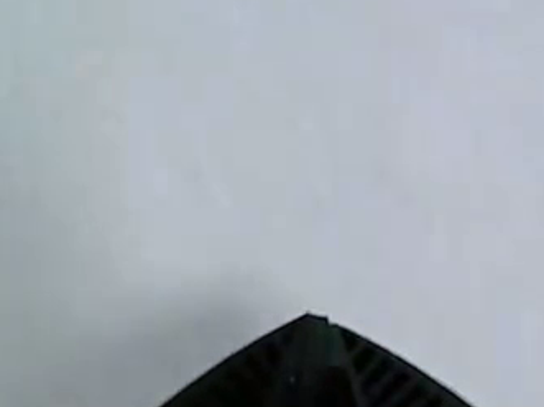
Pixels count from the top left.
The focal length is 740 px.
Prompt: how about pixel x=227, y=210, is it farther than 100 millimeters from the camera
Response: Yes

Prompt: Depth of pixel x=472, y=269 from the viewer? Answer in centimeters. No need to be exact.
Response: Approximately 15 centimeters

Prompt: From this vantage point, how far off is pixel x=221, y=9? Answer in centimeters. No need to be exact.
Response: Approximately 18 centimeters

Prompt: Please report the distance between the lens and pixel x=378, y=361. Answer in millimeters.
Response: Approximately 117 millimeters

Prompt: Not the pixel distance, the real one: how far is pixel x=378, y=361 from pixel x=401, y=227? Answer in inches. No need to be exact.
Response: Approximately 2 inches

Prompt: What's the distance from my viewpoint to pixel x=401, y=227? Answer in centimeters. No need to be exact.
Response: Approximately 16 centimeters

